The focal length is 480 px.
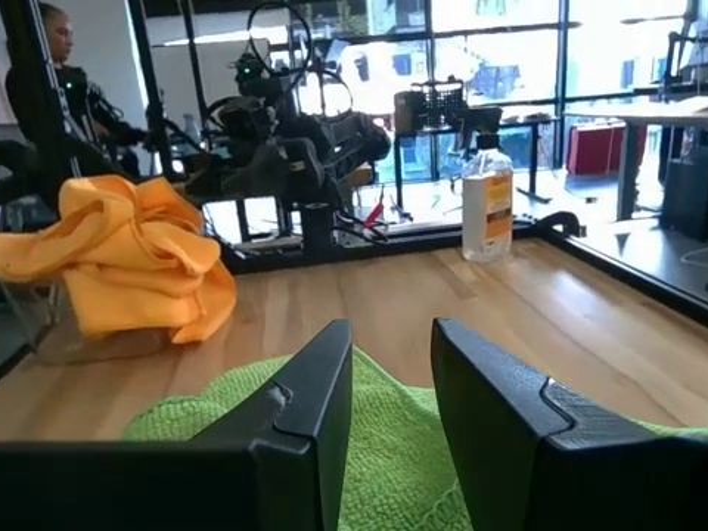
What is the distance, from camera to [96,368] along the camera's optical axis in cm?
52.1

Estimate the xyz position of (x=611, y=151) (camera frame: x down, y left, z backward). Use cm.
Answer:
(-117.3, -264.1, -487.1)

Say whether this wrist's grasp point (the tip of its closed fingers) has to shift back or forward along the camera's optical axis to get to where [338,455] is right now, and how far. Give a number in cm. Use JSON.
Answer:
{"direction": "back", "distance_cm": 3.2}

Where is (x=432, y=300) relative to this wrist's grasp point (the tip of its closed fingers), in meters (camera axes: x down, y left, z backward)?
(0.026, -0.089, -0.499)

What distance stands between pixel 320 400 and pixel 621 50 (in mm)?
5394

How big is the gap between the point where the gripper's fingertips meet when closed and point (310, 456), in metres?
0.06

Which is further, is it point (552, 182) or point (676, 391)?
point (552, 182)

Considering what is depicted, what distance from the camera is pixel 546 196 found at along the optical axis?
4667 mm

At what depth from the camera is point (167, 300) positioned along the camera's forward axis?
491 mm

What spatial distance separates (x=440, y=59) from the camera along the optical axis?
4.63 metres

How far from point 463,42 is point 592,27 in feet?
3.88

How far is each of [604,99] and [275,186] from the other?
16.302ft

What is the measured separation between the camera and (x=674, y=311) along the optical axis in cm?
51.5

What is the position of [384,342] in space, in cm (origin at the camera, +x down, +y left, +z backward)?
(8.1, -3.2, -50.7)

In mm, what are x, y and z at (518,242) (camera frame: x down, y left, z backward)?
(-39, -275, -799)

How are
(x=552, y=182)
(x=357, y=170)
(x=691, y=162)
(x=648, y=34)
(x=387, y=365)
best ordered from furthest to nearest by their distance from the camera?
(x=552, y=182) > (x=648, y=34) > (x=691, y=162) > (x=357, y=170) > (x=387, y=365)

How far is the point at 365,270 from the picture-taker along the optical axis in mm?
740

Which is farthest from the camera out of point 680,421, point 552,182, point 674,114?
point 552,182

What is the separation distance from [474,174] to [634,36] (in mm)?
4787

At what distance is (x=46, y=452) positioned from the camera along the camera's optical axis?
34 millimetres

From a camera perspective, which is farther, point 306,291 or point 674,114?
point 674,114

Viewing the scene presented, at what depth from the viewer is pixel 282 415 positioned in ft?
0.21

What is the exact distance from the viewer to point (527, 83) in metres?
4.70

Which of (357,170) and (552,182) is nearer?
(357,170)

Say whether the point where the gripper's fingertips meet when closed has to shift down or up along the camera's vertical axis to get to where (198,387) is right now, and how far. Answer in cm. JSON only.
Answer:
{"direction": "down", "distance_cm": 9.5}

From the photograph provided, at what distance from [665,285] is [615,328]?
113mm

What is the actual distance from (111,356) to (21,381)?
9.1 centimetres
